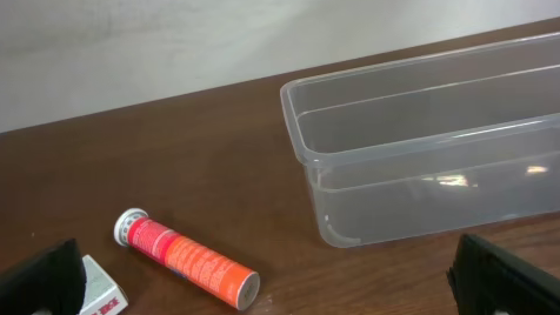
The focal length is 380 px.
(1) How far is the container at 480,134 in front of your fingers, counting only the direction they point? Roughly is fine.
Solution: about 6 inches
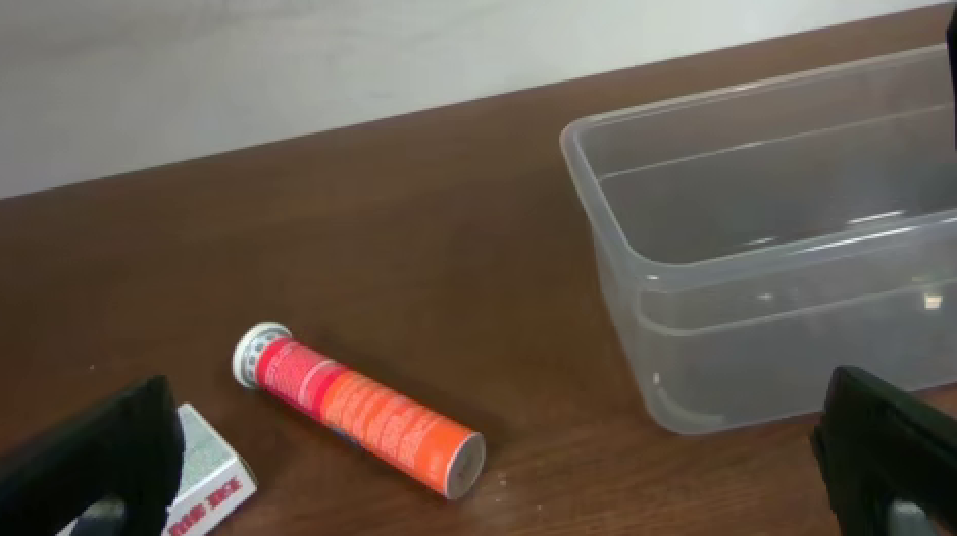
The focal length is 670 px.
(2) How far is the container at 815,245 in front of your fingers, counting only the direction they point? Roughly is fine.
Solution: about 5 inches
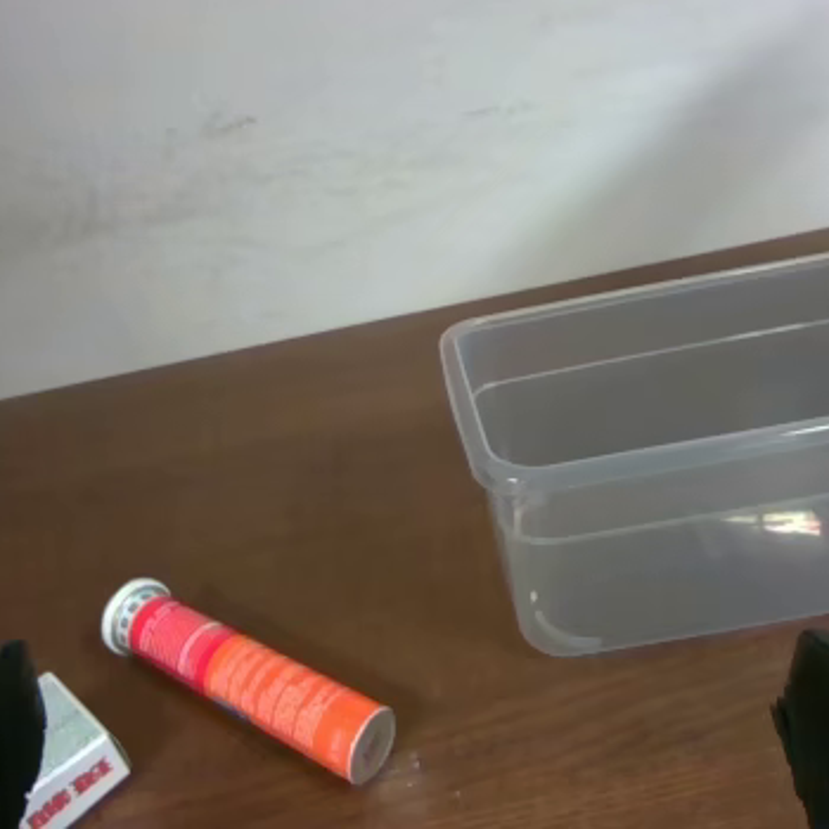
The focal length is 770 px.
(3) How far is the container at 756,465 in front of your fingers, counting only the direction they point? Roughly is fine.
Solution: about 6 inches
